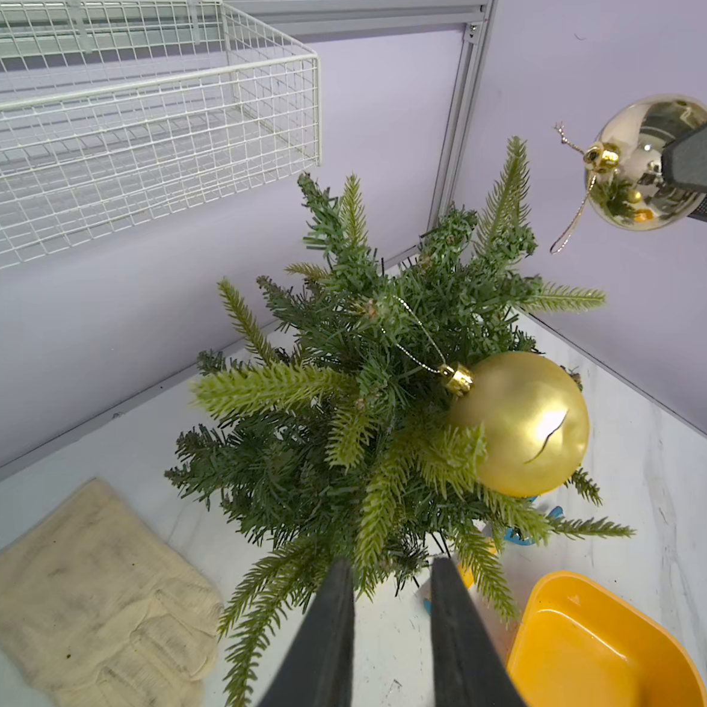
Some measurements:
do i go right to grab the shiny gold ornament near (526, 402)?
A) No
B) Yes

B

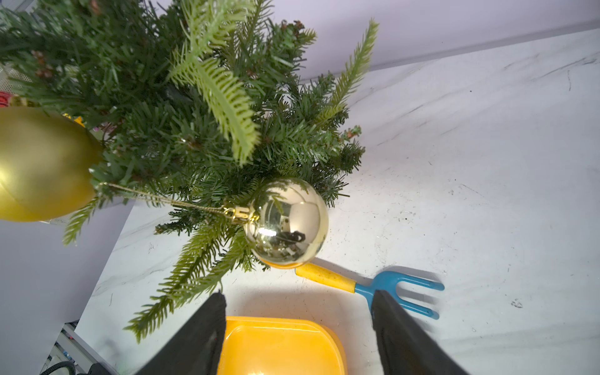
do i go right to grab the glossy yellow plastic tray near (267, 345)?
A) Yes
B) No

B

